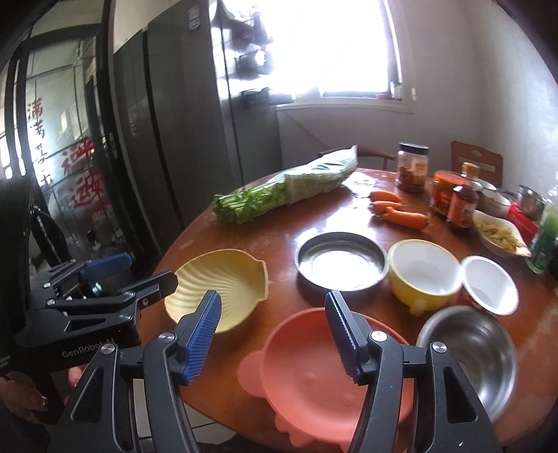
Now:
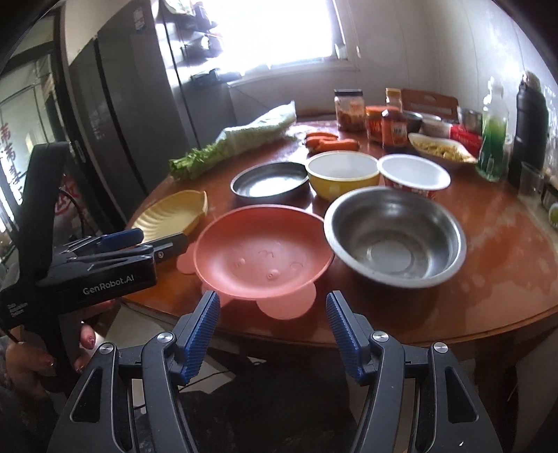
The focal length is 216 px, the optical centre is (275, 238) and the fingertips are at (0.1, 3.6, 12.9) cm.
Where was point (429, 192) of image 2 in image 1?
[502, 317]
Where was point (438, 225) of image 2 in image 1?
[503, 362]
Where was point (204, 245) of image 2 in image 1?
[272, 351]
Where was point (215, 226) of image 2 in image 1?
[286, 327]
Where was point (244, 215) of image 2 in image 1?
[321, 318]
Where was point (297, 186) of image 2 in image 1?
[375, 282]
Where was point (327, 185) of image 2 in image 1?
[414, 296]
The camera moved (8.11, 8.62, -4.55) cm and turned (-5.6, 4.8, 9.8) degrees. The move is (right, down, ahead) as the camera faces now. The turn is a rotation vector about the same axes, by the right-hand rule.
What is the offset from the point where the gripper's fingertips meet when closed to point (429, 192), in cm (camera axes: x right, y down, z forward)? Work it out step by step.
Same point in image 1: (502, 317)
Lens distortion: too large to triangulate
Depth ≈ 20.8 cm
Right of the camera ≈ 18.7 cm
Down from the camera ≈ -5.5 cm
Offset = (right, down, depth) - fingertips = (18.7, -5.5, 20.8) - (0.1, 3.6, 12.9) = (18.6, -9.1, 7.9) cm
Would the fingertips close on that exact spot? no
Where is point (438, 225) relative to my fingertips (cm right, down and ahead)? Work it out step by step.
Same point in image 1: (503, 362)
Lens distortion: too large to triangulate
Depth ≈ 18.5 cm
Right of the camera ≈ 17.7 cm
Down from the camera ≈ -1.4 cm
Offset = (right, down, depth) - fingertips = (17.7, -1.4, 18.5) - (0.1, 3.6, 12.9) = (17.6, -5.0, 5.6) cm
Would the fingertips close on that exact spot? no
